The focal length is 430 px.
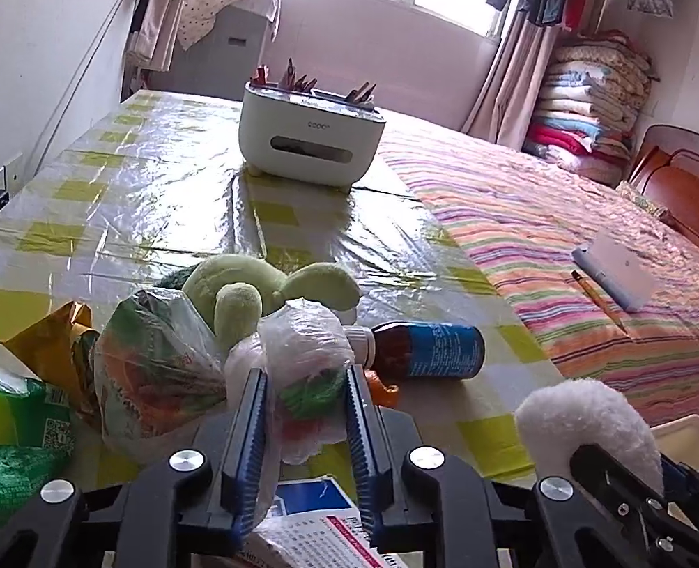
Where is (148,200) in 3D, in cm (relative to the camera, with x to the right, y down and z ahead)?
(-21.8, -9.1, 42.5)

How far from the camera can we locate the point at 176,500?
6.4 cm

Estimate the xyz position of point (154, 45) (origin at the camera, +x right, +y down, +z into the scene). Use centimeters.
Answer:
(-74.3, -93.6, 135.9)

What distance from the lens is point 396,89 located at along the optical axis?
8.839 ft

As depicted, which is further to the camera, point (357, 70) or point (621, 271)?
point (357, 70)

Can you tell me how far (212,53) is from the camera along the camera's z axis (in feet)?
5.895

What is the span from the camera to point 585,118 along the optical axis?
2286 mm

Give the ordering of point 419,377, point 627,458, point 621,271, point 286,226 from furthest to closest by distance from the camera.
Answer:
point 621,271 → point 286,226 → point 419,377 → point 627,458

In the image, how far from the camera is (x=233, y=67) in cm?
188.1

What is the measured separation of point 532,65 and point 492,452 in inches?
118.81

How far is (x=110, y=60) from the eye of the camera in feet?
3.734

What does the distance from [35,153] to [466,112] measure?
282.0 cm

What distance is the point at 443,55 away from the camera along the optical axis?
8.602 feet

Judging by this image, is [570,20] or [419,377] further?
[570,20]

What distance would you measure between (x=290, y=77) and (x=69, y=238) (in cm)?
41.6

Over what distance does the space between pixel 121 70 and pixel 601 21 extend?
10.956ft

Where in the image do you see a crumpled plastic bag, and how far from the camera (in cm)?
(306, 355), 11.7 cm

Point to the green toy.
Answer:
(251, 286)

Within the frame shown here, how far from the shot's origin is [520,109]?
103.64 inches
